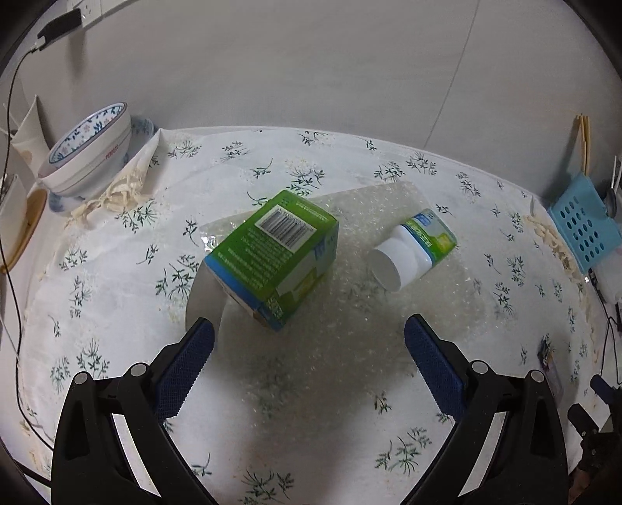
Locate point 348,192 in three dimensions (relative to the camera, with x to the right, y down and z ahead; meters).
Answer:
(0.040, -0.065, 0.238)

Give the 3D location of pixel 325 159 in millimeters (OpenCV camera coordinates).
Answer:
(20, -110, 261)

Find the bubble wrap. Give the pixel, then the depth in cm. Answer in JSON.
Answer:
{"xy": [361, 295], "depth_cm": 18.1}

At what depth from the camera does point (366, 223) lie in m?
0.219

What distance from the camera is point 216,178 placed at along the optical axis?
235mm

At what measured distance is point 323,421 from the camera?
13.5 cm

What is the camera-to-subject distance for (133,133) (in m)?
0.239

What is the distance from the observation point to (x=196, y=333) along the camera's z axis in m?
0.092

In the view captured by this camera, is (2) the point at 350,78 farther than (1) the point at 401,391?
Yes

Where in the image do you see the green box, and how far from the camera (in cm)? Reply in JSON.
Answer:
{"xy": [272, 256], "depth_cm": 13.4}

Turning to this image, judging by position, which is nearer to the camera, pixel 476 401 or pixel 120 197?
pixel 476 401

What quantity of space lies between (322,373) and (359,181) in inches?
7.62

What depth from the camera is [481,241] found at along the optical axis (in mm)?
225

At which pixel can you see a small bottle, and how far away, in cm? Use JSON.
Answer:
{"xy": [414, 249], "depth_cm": 15.7}

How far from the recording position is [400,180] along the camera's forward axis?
257mm

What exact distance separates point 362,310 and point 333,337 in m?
0.031

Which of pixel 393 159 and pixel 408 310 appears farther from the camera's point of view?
pixel 393 159

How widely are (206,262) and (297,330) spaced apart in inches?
3.15

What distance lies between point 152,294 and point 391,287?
0.633 ft

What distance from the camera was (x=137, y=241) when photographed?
0.188m
